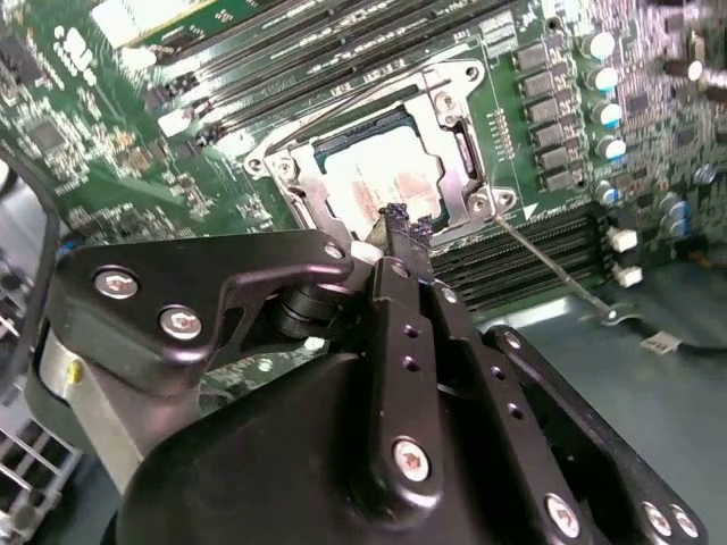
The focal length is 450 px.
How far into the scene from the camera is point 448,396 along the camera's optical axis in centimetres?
9.1

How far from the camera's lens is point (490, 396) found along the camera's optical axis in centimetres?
8.4

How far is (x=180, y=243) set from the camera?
8.8 cm

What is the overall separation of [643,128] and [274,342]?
172 millimetres

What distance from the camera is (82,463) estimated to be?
0.272 metres

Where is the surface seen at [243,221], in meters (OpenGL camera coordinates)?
(-0.053, 0.022, -0.205)

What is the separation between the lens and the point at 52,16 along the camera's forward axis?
16.2cm

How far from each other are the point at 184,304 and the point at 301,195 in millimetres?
124

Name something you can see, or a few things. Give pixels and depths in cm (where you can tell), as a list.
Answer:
- cpu (382, 181): 18.6 cm
- thin wire lever (557, 268)

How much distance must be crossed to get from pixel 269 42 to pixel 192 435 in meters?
0.147

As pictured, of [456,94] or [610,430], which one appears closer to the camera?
[610,430]

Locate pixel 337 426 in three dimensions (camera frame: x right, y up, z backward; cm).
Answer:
(-0.4, -2.5, -7.2)

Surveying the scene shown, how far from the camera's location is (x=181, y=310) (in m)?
0.073

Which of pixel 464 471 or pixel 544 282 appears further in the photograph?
pixel 544 282

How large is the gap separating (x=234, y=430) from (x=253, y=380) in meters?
0.205

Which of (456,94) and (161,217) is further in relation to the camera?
(161,217)

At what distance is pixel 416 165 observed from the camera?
0.183m

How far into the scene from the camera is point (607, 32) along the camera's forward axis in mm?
163
